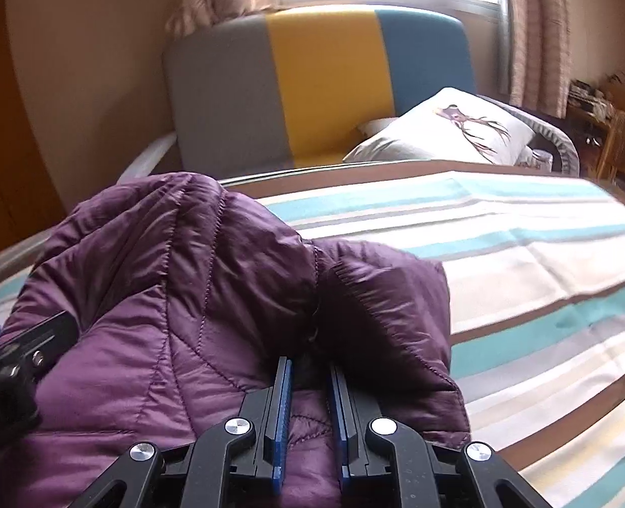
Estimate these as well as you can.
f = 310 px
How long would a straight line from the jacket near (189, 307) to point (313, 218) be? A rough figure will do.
~199 millimeters
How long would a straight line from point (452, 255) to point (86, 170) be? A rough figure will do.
~1771 millimeters
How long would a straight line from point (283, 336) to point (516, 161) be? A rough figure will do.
~818 millimeters
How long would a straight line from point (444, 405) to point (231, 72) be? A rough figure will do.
~1087 millimeters
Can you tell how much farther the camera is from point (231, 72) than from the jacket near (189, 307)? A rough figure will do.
~777 millimeters
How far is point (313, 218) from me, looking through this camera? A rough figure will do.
~297 millimeters
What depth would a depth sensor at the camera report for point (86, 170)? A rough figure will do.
~1310 millimeters
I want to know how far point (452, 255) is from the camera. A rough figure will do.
~242 millimeters
